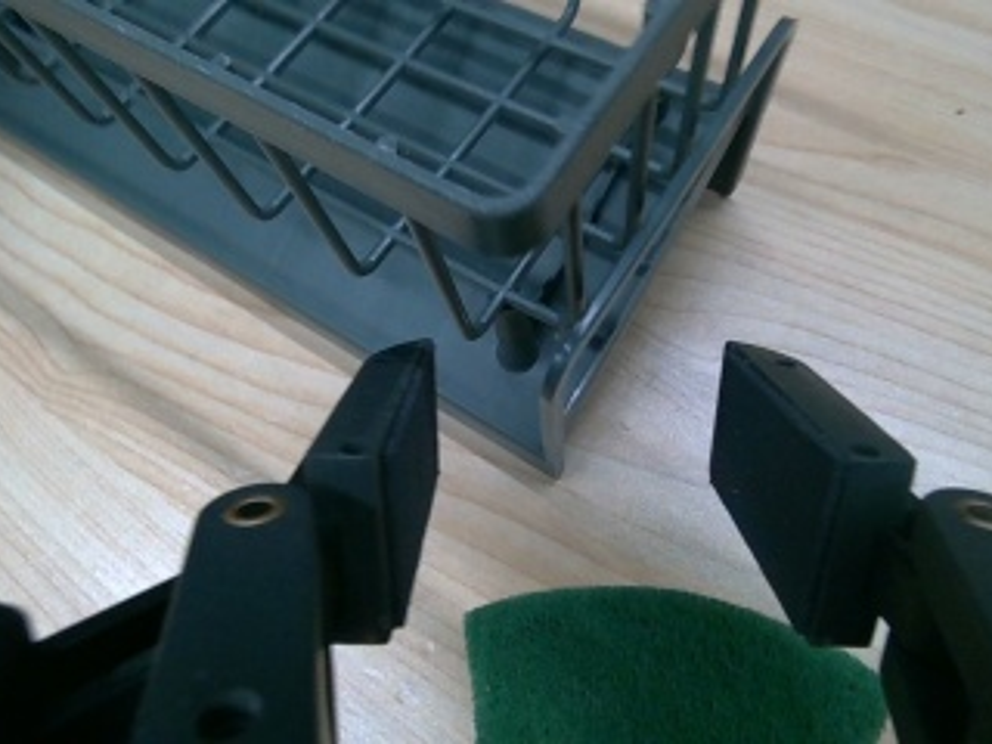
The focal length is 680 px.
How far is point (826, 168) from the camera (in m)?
0.187
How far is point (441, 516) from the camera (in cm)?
16.1
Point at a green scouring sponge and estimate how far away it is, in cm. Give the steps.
Position in the image: (612, 661)
Endpoints: (469, 664), (860, 664)
Apparent size = 860 - 469 = 391 px
Real size ≈ 5.7 cm
Depth = focal length · real size / apparent size = 680 · 5.7 / 391 = 9.9 cm
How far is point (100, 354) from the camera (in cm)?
18.7
